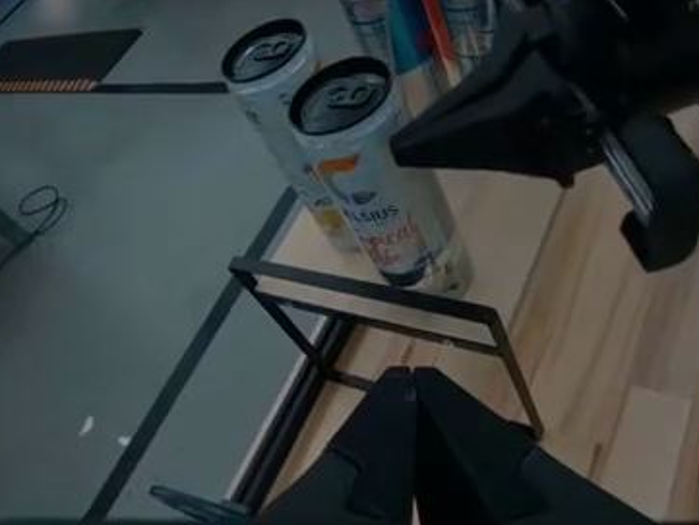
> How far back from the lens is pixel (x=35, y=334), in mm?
2187 millimetres
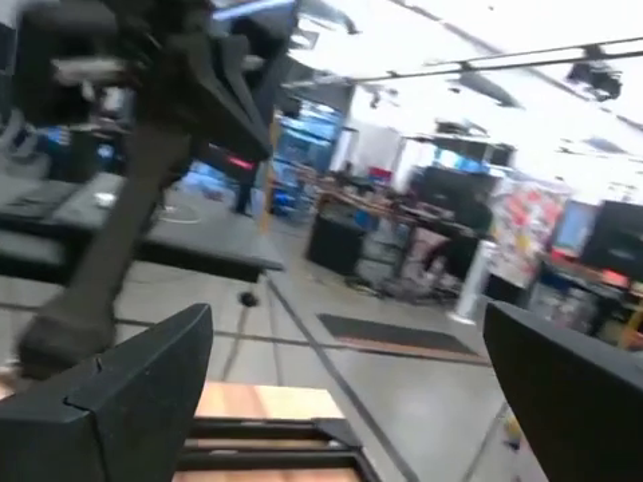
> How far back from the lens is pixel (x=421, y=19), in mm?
4272 millimetres
